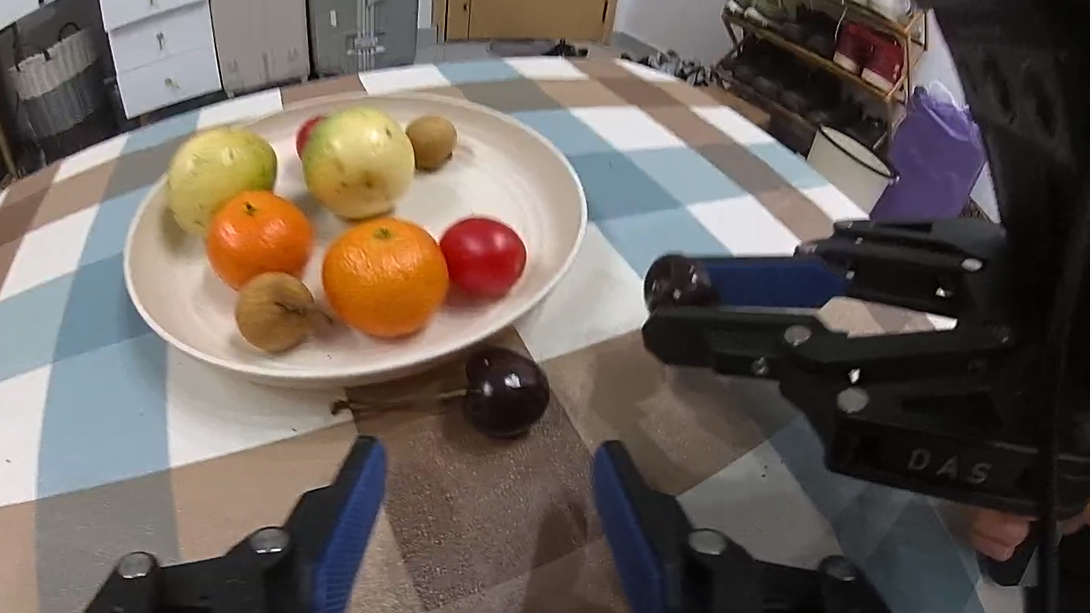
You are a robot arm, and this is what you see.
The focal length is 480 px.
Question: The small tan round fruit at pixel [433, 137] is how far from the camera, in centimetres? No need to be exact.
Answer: 26 centimetres

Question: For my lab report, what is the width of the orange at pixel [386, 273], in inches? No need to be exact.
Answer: 2 inches

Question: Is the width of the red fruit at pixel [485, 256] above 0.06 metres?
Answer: no

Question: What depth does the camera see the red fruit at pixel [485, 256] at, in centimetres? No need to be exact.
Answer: 19 centimetres

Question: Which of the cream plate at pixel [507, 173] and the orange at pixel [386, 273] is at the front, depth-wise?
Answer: the orange

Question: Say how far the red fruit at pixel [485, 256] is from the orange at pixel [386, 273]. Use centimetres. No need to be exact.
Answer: 4 centimetres

